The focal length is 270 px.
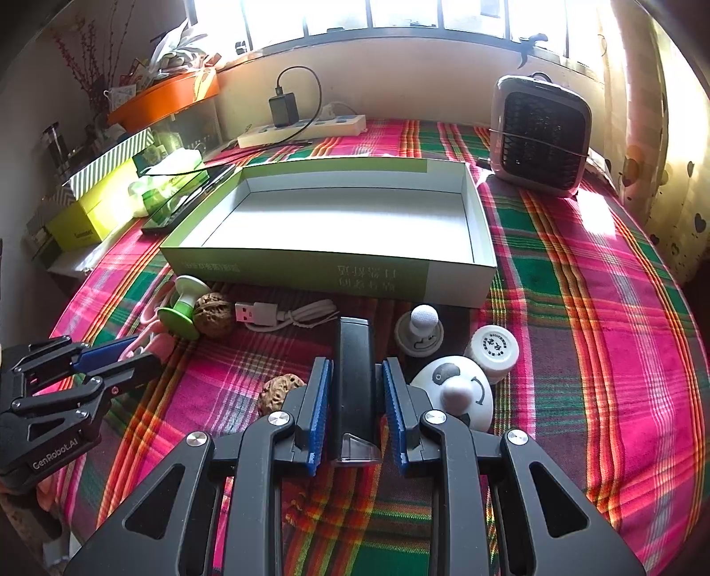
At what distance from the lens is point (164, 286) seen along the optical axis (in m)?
0.18

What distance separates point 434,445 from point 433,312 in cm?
6.5

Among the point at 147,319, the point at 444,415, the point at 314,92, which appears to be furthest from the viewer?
the point at 314,92

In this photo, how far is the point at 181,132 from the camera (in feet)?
1.38

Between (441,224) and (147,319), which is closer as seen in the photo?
(147,319)

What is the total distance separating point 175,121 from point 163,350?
535 millimetres

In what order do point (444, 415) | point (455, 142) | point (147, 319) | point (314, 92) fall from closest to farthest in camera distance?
point (444, 415)
point (147, 319)
point (455, 142)
point (314, 92)

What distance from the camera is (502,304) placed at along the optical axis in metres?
0.15

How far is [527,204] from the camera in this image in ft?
0.76

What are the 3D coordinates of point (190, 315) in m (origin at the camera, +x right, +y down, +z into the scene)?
(-0.103, 0.012, 0.152)

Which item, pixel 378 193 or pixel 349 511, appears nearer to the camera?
pixel 349 511

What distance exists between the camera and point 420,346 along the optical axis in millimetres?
132

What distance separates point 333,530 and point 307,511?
0.048ft

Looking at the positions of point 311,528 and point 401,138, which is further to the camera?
point 401,138

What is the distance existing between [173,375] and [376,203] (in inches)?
8.58

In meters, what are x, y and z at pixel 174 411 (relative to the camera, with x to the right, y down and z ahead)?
(-0.108, 0.069, 0.128)

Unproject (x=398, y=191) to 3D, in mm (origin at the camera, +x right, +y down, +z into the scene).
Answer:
(45, -104, 252)

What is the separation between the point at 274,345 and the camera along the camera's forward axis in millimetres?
155

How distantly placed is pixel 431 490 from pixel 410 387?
53 millimetres

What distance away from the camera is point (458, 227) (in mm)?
207

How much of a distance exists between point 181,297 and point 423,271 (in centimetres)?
15.4

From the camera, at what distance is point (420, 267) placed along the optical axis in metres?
0.14

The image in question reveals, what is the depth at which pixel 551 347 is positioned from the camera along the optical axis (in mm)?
131
